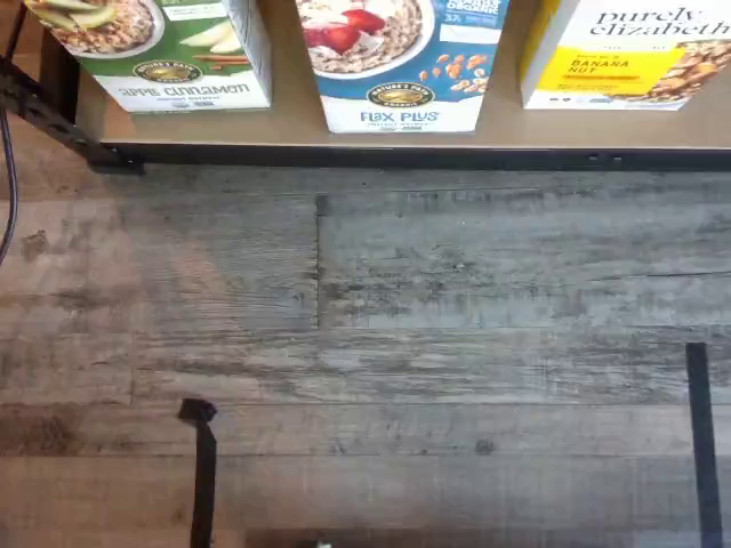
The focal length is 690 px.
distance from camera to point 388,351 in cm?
65.0 centimetres or so.
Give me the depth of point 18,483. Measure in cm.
The depth is 65.9 centimetres.
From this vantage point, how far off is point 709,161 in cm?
Estimated at 61.6 centimetres.
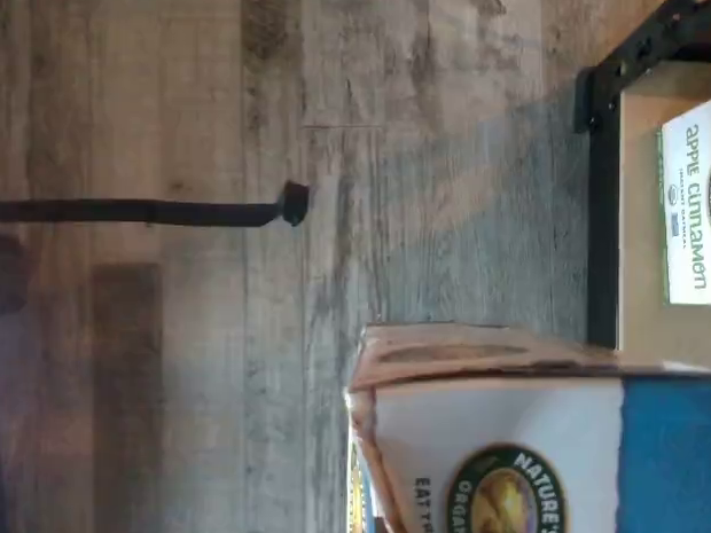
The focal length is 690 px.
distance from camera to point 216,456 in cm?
55.3 centimetres or so.
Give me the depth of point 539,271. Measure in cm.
The depth is 56.1 centimetres.
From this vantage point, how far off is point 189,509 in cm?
Estimated at 55.1 centimetres.
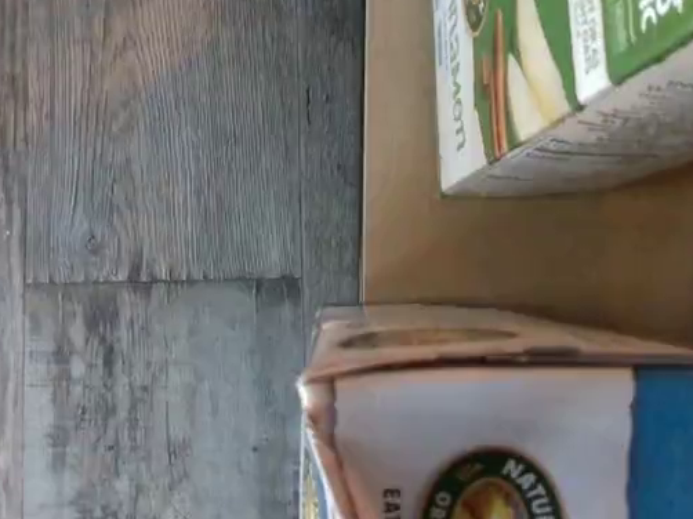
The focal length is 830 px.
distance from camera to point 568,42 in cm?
17.4 centimetres or so.
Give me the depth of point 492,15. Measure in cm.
The depth is 22.8 centimetres.
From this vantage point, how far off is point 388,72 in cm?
Estimated at 32.7 centimetres.
